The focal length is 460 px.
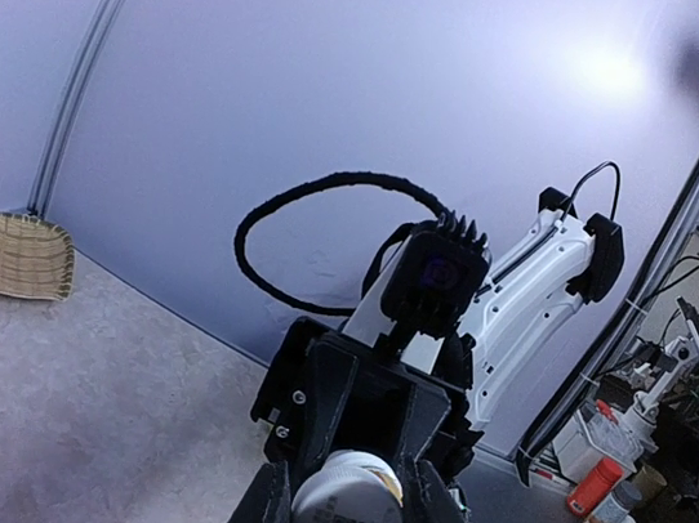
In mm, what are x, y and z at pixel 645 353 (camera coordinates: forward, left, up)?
(674, -520, -163)

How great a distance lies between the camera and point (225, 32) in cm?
64.2

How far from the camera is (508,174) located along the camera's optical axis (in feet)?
2.13

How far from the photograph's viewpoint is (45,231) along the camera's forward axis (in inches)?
24.16

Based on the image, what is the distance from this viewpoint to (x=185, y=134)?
2.264ft

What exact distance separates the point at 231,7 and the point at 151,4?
15.4 cm

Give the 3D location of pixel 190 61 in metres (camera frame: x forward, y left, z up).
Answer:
(0.659, 0.257, 0.325)

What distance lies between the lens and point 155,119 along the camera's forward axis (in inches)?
27.11

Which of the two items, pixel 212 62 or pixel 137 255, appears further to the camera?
pixel 137 255

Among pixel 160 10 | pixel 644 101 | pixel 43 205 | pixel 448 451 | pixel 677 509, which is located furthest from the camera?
pixel 677 509

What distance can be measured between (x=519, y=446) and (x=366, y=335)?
0.67 m

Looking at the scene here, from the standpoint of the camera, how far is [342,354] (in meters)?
0.20

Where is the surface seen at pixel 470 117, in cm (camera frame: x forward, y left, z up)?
(63.6, -17.9, 21.2)

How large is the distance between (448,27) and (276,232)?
1.355 feet

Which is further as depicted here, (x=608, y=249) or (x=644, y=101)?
(x=644, y=101)

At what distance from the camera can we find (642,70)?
579 mm

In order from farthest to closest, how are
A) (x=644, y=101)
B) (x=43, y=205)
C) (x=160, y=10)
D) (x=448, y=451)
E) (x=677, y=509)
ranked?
1. (x=677, y=509)
2. (x=43, y=205)
3. (x=160, y=10)
4. (x=644, y=101)
5. (x=448, y=451)

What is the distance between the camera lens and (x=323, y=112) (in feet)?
2.16

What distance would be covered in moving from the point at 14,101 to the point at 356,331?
0.69m

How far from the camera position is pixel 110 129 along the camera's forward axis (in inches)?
27.64

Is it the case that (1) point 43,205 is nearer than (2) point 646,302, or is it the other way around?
(2) point 646,302

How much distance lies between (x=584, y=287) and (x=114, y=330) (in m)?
0.58

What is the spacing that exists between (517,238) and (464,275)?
52.7 cm
